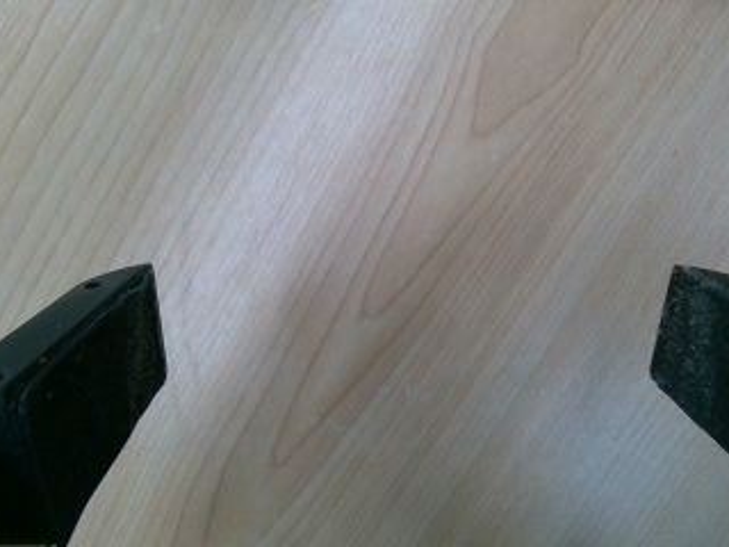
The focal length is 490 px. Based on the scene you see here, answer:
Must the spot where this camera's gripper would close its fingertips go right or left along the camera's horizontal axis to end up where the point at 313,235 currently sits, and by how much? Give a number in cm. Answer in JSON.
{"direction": "left", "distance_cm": 2.3}

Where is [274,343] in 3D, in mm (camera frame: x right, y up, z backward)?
(-26, -20, -141)

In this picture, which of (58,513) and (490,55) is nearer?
(58,513)

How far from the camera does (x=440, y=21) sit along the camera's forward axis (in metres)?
0.136

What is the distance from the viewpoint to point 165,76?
0.460 ft

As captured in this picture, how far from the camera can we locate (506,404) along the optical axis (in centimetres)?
13.8

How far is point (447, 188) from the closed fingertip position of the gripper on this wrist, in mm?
41

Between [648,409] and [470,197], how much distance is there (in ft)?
0.247

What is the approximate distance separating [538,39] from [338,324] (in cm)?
9.5

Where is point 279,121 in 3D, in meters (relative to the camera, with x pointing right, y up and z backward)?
(-0.024, 0.043, -0.139)

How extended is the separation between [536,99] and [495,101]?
1.1 cm

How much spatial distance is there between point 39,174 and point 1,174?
0.48 inches

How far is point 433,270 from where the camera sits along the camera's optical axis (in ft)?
0.451

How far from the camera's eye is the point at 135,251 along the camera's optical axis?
0.465 ft

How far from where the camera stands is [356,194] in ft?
0.453

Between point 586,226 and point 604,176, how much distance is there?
0.014 meters

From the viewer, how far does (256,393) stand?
0.142m

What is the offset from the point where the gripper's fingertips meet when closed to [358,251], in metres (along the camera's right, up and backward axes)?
(-0.010, 0.013, -0.026)

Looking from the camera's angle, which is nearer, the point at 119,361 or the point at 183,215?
the point at 119,361

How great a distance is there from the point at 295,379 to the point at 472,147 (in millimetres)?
82

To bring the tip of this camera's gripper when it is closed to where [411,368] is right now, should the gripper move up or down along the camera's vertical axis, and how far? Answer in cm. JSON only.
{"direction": "down", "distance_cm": 2.0}

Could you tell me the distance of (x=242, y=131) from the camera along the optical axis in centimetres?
13.9

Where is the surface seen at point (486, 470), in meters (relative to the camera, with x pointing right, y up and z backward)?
(0.034, -0.055, -0.139)

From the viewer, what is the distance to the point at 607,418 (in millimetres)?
136
